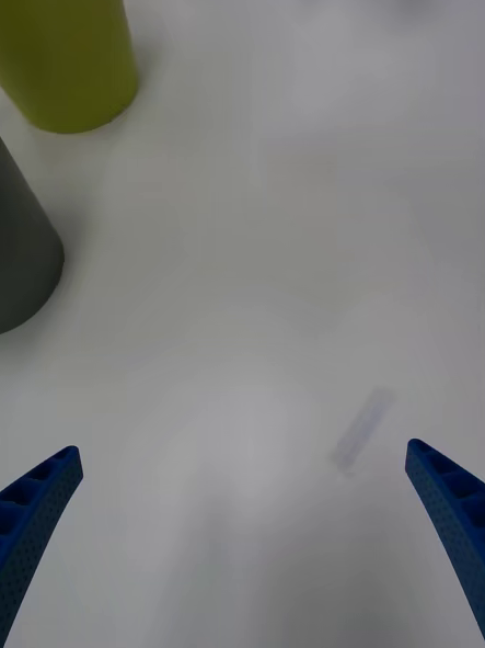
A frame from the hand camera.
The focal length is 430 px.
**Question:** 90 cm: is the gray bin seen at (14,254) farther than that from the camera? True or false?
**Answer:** false

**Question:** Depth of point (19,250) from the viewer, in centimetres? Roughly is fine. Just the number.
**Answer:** 37

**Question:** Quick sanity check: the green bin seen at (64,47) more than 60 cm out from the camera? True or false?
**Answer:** false

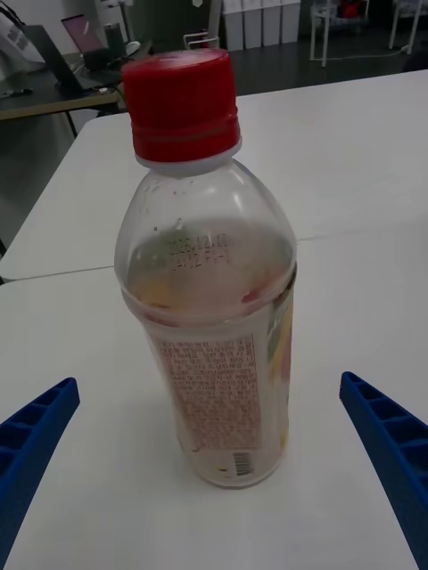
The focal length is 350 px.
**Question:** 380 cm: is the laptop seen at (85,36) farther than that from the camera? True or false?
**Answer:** false

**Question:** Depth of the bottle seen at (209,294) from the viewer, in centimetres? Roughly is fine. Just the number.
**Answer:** 11

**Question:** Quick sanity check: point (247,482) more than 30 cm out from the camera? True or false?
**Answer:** false

